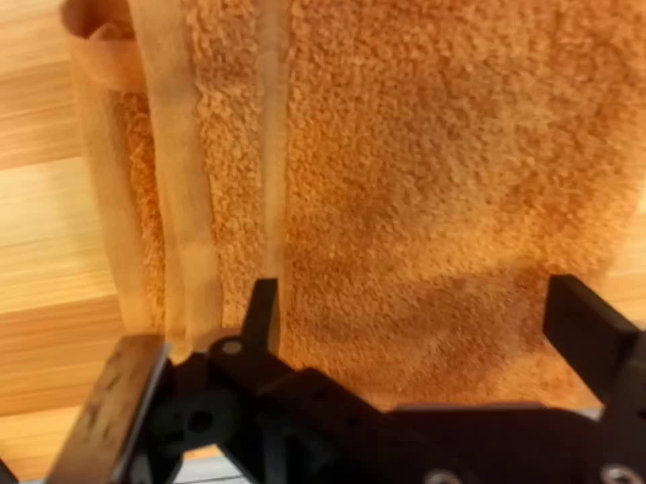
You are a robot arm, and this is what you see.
Query: i need the depth for point (609, 56)
A: 0.14 m
B: 0.08 m
C: 0.05 m
Result: A: 0.14 m
Query: How far is point (376, 462) from where the picture was taken?
A: 0.04 m
B: 0.07 m
C: 0.18 m
D: 0.11 m
Result: B: 0.07 m
Query: So how far is point (609, 56) from the folded orange cloth at (428, 169)?
A: 0.04 m
B: 0.06 m
Result: B: 0.06 m
Query: So which is further, point (350, 168) or point (407, 355)?
A: point (350, 168)
B: point (407, 355)
Result: B: point (407, 355)
